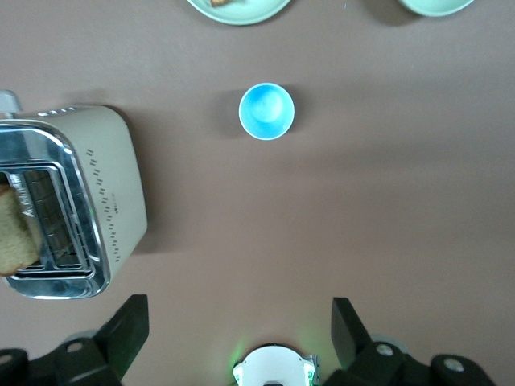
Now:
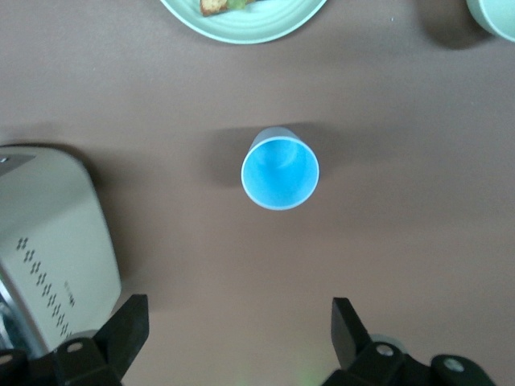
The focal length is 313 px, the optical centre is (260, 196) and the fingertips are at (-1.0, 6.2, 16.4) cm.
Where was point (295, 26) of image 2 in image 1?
[275, 9]
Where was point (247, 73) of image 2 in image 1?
[243, 47]
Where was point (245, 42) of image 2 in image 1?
[240, 22]
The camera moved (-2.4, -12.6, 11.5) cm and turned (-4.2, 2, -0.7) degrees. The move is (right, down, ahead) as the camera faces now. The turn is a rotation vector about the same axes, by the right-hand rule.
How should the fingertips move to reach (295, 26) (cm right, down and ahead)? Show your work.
Match in image 1: (275, 9)
Lens distortion: small
Corrected for the turn = (275, 9) rotated by (4.2, -2, 0.7) degrees = (267, -23)
Shift in y = -23 - 26 = -49 px
Pixels from centre = -23 - 196 = -219 px
Depth = (focal length * move down - pixels from centre * move ahead) / shift = (313 * (-12.6) - (-219) * 11.5) / (-49) = (-3943.8 - (-2518.5)) / (-49) = -1425.3 / (-49) = 29.1 cm
Right of the camera ~ 3.3 cm
Down from the camera ~ -16.1 cm
From the fingertips = (right, down, depth) - fingertips = (3.3, -16.1, 29.1) - (-1.0, 6.2, 16.4) = (4.3, -22.3, 12.7) cm
Between the fingers? no
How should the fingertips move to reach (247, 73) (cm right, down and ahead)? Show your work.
Match in image 1: (243, 47)
Lens distortion: small
Corrected for the turn = (243, 47) rotated by (4.2, -2, 0.7) degrees = (233, 17)
Shift in y = 17 - 73 = -56 px
Pixels from centre = 17 - 196 = -179 px
Depth = (focal length * move down - pixels from centre * move ahead) / shift = (313 * (-12.6) - (-179) * 11.5) / (-56) = (-3943.8 - (-2058.5)) / (-56) = -1885.3 / (-56) = 33.7 cm
Right of the camera = (x - centre x) * depth / focal length = (247 - 260) * 33.7 / 313 = -1.4 cm
Down from the camera = (y - centre y) * depth / focal length = (73 - 196) * 33.7 / 313 = -13.2 cm
From the fingertips = (right, down, depth) - fingertips = (-1.4, -13.2, 33.7) - (-1.0, 6.2, 16.4) = (-0.4, -19.4, 17.3) cm
Between the fingers? no
